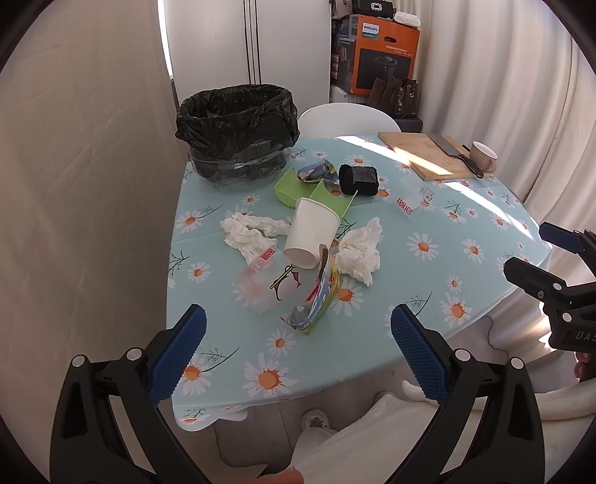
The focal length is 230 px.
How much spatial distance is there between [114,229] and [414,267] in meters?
0.68

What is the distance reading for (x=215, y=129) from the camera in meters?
0.33

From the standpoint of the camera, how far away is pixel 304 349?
0.27m

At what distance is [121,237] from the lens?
19.17 inches

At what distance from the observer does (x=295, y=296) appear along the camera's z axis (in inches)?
12.73

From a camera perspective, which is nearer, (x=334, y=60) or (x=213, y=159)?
(x=213, y=159)

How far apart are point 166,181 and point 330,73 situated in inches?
49.84

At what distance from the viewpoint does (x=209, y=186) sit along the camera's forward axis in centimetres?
48.2

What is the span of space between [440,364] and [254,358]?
0.26m

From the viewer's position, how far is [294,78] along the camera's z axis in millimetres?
1196

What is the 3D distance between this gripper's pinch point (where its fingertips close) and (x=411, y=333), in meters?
0.07

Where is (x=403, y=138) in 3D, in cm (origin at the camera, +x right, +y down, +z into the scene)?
(33.9, -33.0, 62.6)

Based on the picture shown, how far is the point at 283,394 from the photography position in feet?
0.78

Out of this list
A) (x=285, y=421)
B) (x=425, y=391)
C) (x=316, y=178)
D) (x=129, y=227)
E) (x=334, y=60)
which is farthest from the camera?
(x=334, y=60)

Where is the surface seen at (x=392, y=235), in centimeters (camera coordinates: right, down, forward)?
(17.2, -1.2, 39.4)

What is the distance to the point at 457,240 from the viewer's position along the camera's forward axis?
1.264 ft

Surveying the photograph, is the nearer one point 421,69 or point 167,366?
point 167,366

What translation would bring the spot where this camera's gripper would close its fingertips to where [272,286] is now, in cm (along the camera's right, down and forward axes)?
(-3.0, 2.0, 14.2)

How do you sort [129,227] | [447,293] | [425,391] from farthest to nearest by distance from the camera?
[129,227] → [447,293] → [425,391]

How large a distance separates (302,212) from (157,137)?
2.803 ft

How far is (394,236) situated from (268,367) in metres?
0.30

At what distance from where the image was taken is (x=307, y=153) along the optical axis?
573 millimetres

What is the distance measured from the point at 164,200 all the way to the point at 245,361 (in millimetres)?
820

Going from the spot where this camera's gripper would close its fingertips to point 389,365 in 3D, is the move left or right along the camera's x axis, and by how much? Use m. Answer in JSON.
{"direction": "right", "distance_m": 0.125}

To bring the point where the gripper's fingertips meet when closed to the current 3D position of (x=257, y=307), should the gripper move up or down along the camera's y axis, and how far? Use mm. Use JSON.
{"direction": "down", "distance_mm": 47}

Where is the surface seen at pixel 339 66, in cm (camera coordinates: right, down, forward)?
(26.7, -111.5, 112.4)

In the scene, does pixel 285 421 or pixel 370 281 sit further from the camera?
pixel 285 421
